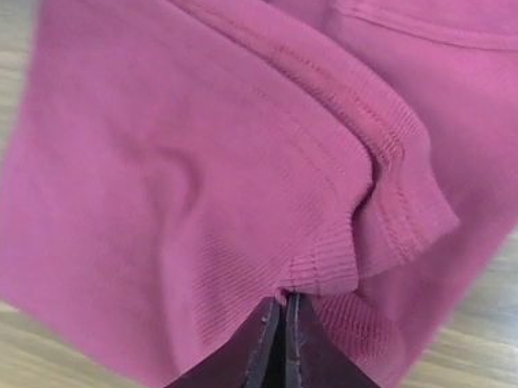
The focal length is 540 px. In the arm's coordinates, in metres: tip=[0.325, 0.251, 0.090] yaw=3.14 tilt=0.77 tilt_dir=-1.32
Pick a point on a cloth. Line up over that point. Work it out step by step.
Cloth: at (318, 101)
Where the gripper would land: (308, 285)
Error right in the image ≈ 0.002 m
Error up in the image ≈ 0.059 m
Image right, in the arm's axes = (cos(yaw), sin(yaw)) = (cos(3.14), sin(3.14)) = (-1.000, 0.002)
Image up, in the arm's axes = (-sin(yaw), cos(yaw)) = (-0.002, -1.000)
Move = error right × image right + error up × image up = 0.002 × (-1.000, 0.002) + 0.059 × (-0.002, -1.000) = (-0.002, -0.059) m
New position = tip + move = (0.325, 0.251) + (-0.002, -0.059) = (0.323, 0.192) m
Length of the move = √((-0.002)² + (-0.059)²) = 0.059 m
Lined up already (within 0.02 m)? 0.059 ≥ 0.02, so no
